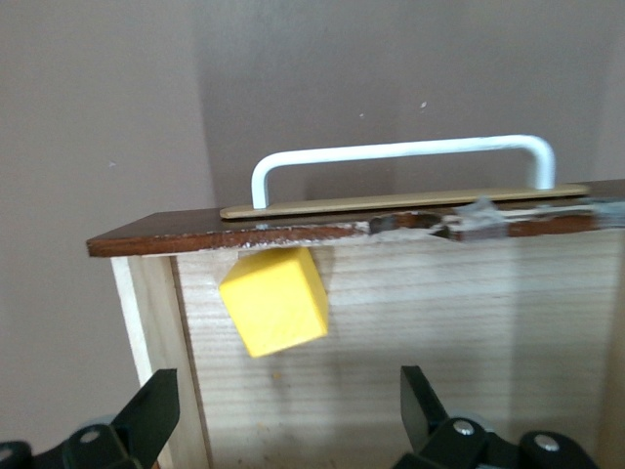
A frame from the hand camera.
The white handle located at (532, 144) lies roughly 17.2 centimeters from the fingertips.
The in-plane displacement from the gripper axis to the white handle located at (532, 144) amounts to 12.8 centimeters to the right and 10.4 centimeters up.
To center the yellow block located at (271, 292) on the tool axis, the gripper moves 1.2 centimeters to the left and 2.4 centimeters up.
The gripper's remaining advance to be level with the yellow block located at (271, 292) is 4.4 centimeters.
